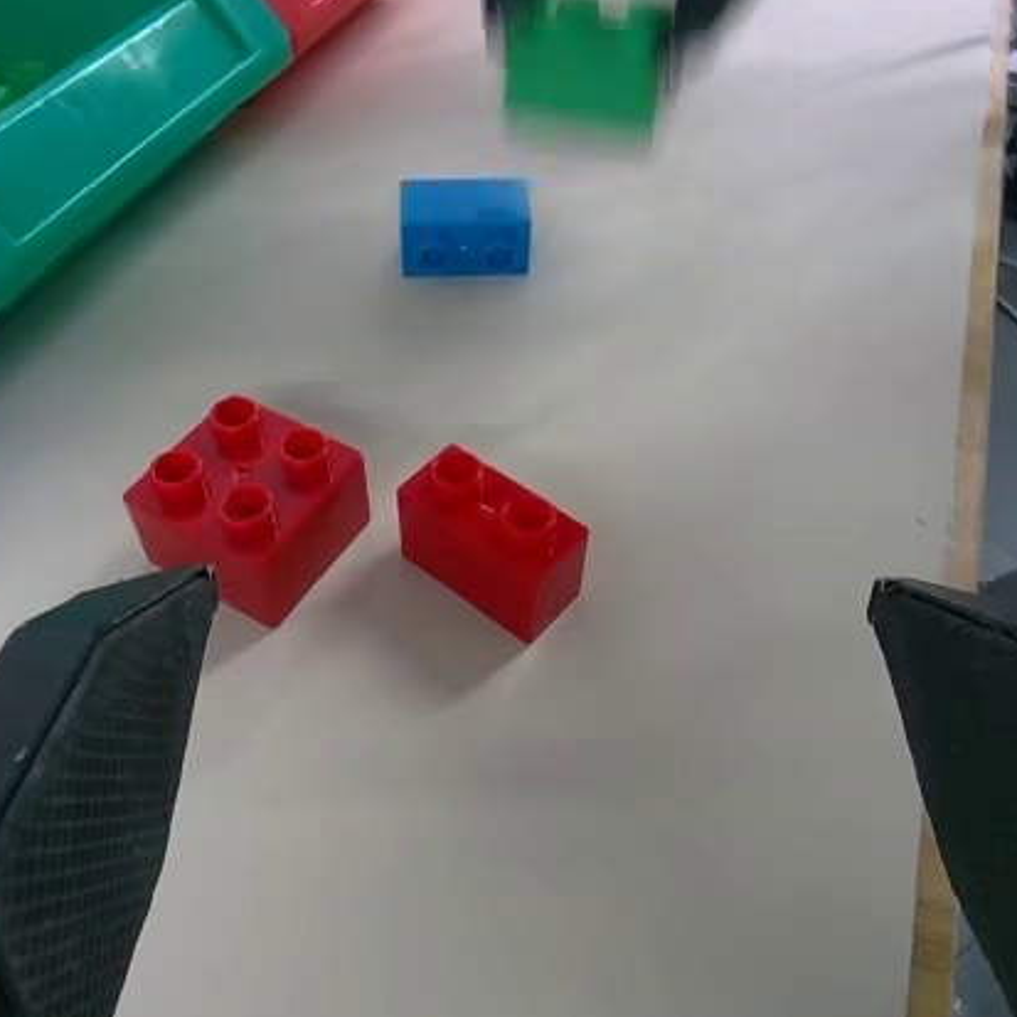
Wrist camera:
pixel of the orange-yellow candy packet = not in frame
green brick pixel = (584,52)
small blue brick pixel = (464,225)
